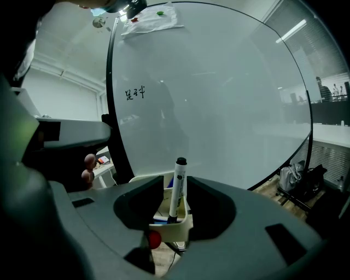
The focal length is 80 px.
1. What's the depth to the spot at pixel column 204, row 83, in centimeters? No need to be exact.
16
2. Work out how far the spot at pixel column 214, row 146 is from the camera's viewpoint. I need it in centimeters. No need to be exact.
17
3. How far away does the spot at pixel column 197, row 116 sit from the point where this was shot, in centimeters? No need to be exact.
17
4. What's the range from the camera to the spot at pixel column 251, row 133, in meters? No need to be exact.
0.17
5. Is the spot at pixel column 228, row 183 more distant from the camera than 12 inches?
No
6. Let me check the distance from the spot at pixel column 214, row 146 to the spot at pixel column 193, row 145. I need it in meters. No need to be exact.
0.05
